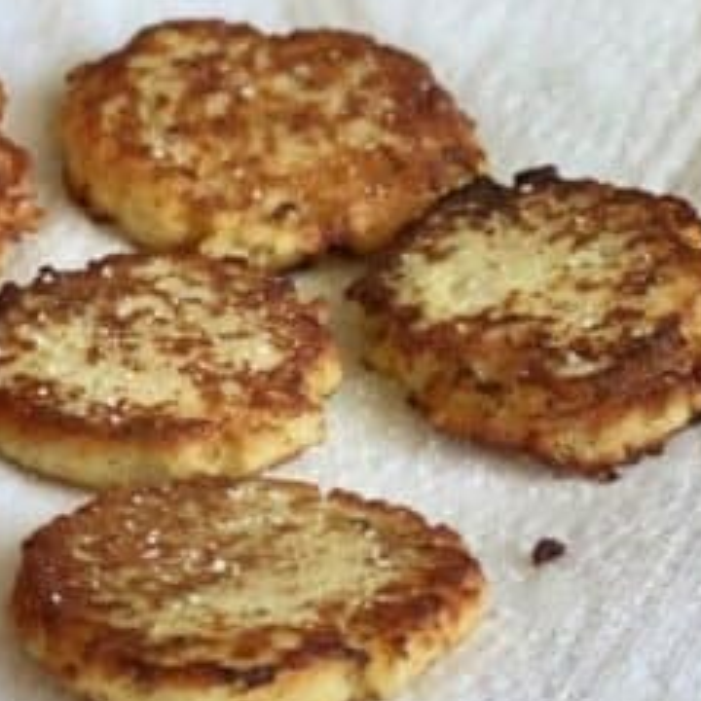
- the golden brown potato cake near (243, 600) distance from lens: 85.6 cm.
